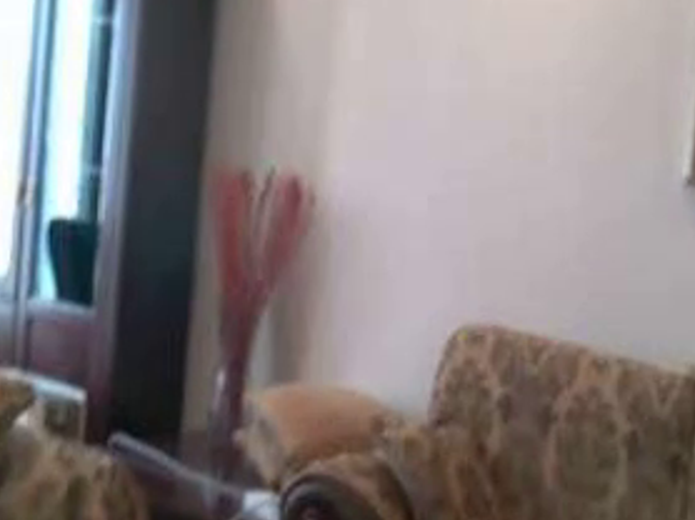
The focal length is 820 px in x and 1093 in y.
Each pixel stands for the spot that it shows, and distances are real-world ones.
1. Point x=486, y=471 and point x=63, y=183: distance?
It's about 1792 millimeters.
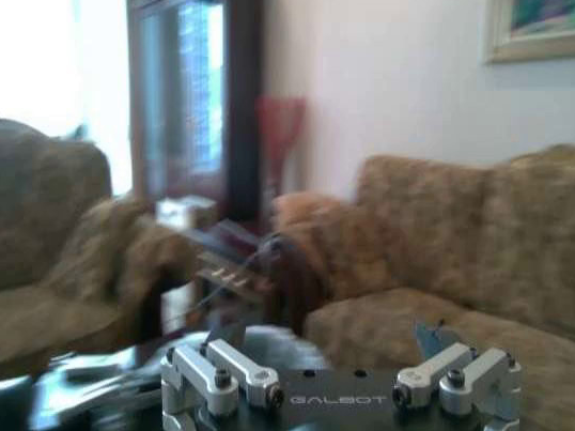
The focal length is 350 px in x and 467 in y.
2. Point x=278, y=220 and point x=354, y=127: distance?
It's about 741 millimeters.
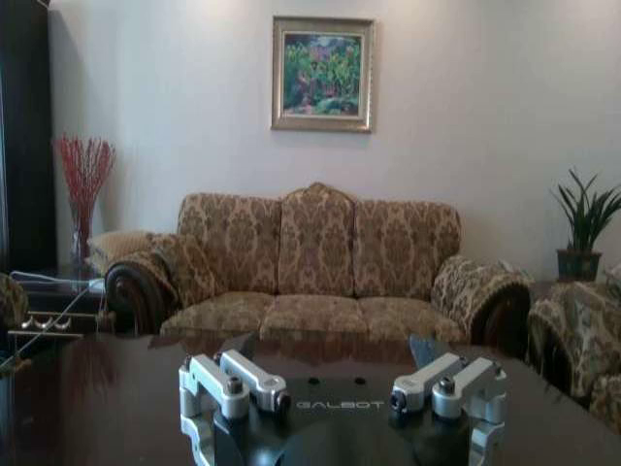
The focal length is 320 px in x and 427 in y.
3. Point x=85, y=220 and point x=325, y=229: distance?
It's about 1862 millimeters.
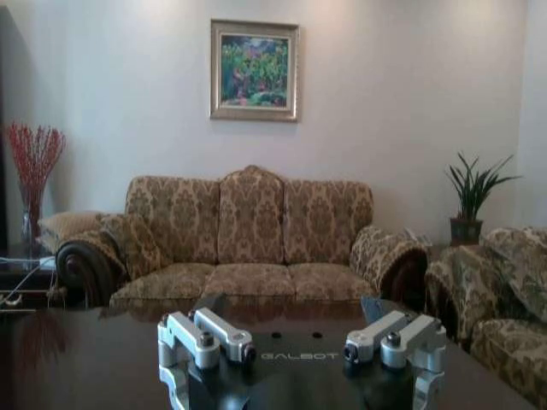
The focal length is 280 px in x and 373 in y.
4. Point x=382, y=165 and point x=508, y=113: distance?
It's about 1345 millimeters.
